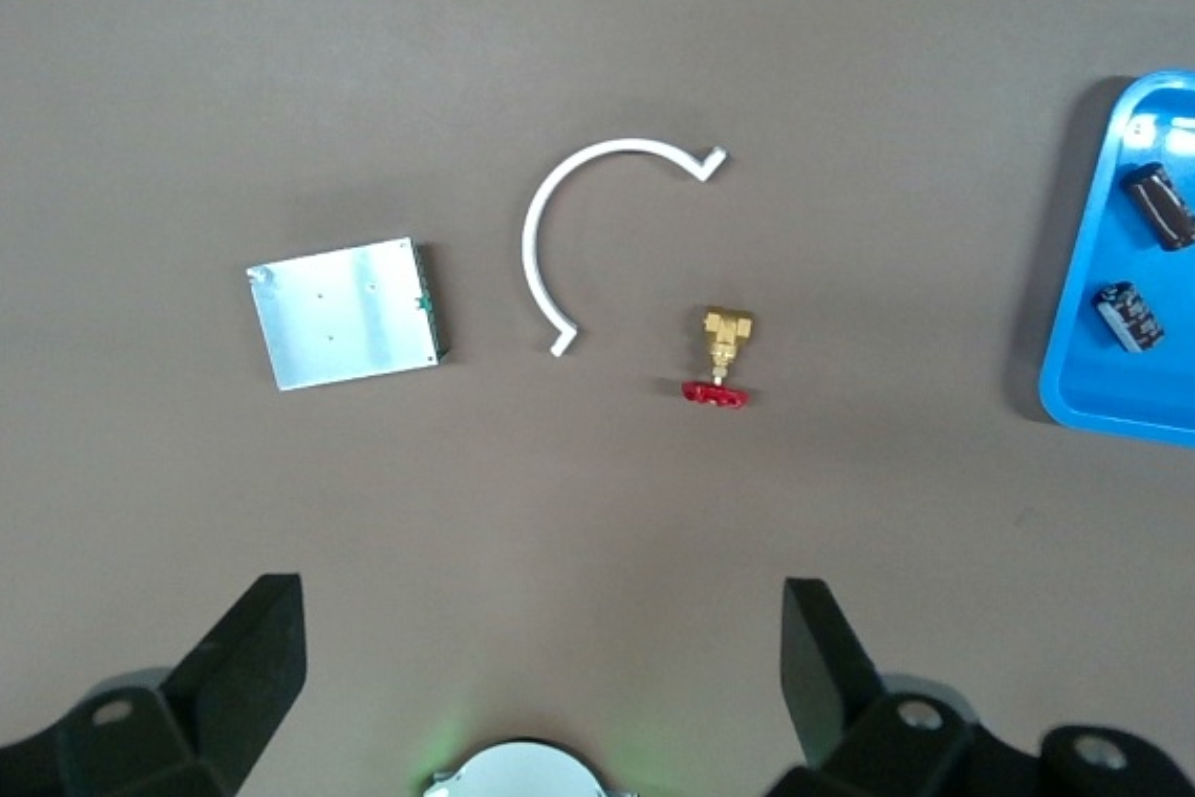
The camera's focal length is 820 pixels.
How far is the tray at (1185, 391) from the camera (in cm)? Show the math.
True size ≈ 26.6 cm
Opposite edges: (1148, 76), (1148, 439)
Apparent size = 439 - 76 = 363 px
Depth = focal length · true size / apparent size = 820 · 26.6 / 363 = 60.1 cm
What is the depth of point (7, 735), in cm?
75.0
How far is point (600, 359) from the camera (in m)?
0.651
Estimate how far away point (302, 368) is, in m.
0.625
